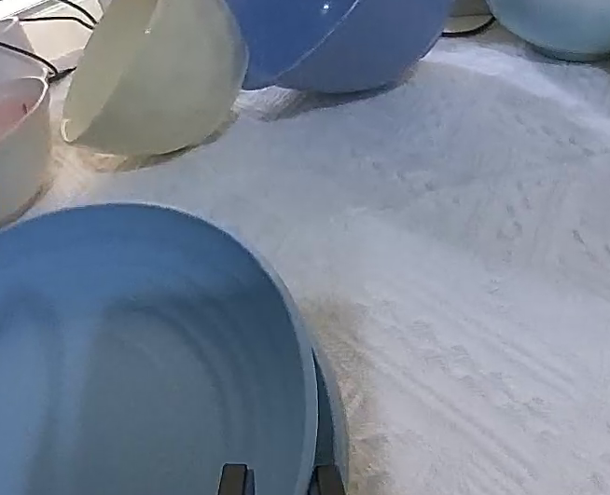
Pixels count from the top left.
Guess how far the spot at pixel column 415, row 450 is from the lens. Approximately 6.4 inches.
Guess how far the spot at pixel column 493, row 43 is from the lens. Approximately 14.2 inches.
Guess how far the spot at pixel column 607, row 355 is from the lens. Approximately 6.8 inches.
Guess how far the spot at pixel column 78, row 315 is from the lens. Approximately 7.9 inches.
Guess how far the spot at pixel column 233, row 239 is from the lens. Approximately 7.0 inches.
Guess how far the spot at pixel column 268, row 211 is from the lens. Approximately 10.4 inches.
